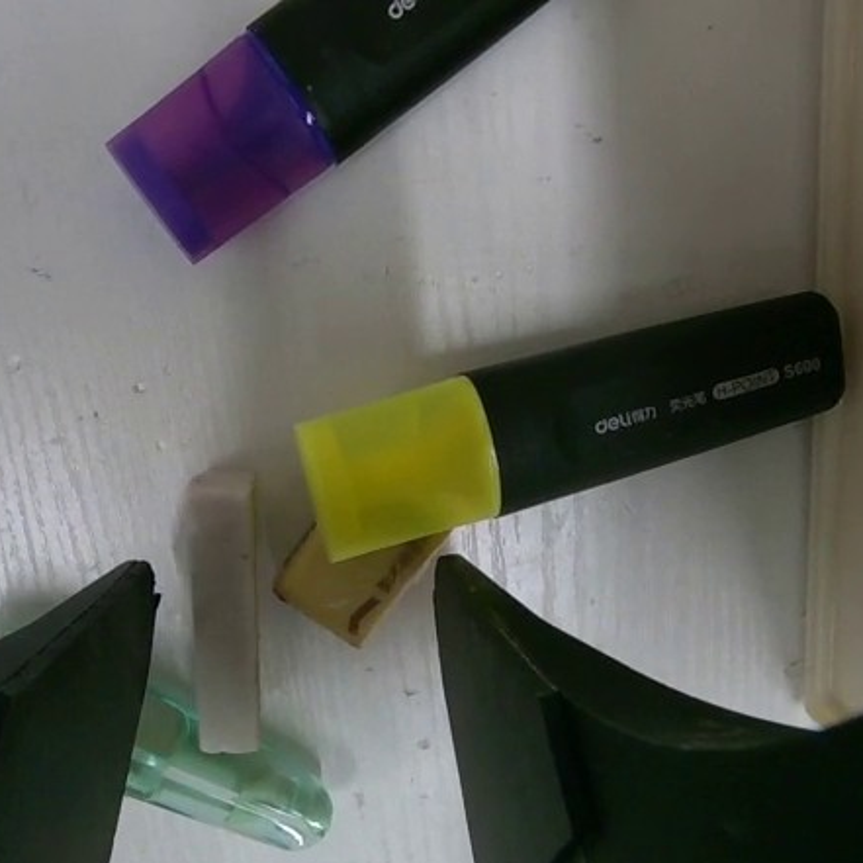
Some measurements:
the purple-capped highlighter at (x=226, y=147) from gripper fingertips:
7.8 centimeters.
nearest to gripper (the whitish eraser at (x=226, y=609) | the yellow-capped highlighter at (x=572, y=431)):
The whitish eraser.
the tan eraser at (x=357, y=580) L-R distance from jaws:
Right 1.2 centimeters.
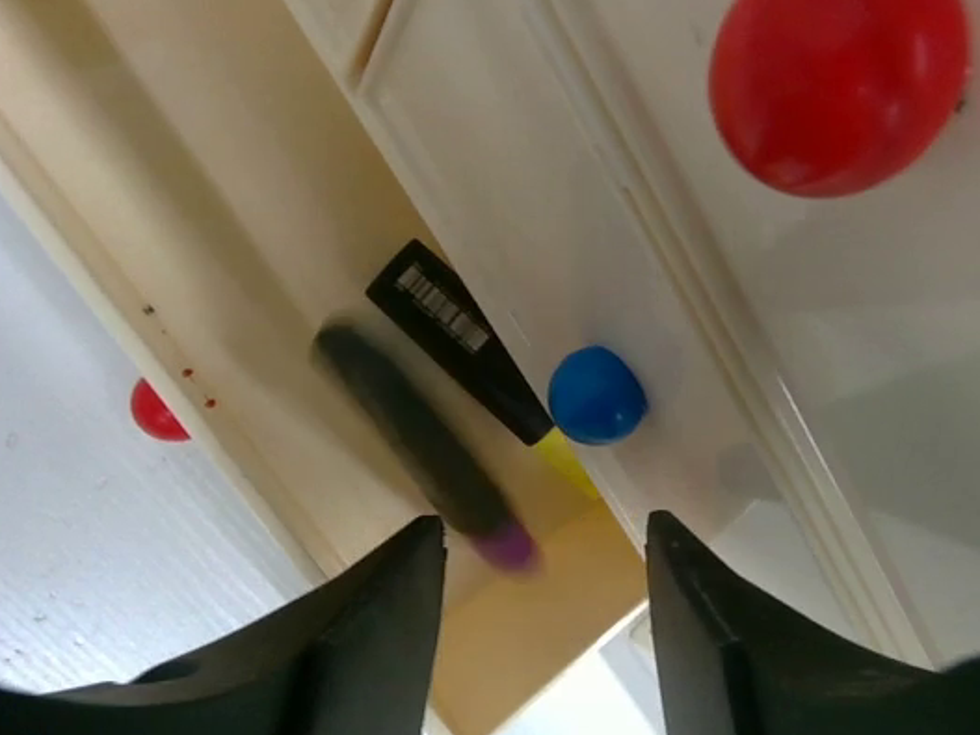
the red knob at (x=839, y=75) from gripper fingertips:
10.9 centimeters.
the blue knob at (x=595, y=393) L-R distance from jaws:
Right 1.0 centimeters.
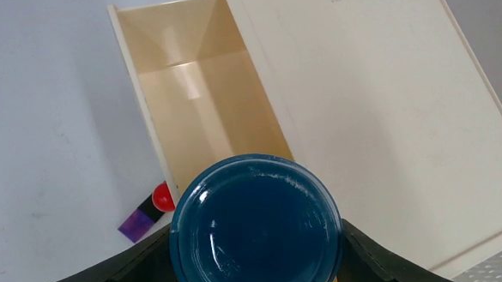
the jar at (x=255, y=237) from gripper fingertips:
1.9 centimeters.
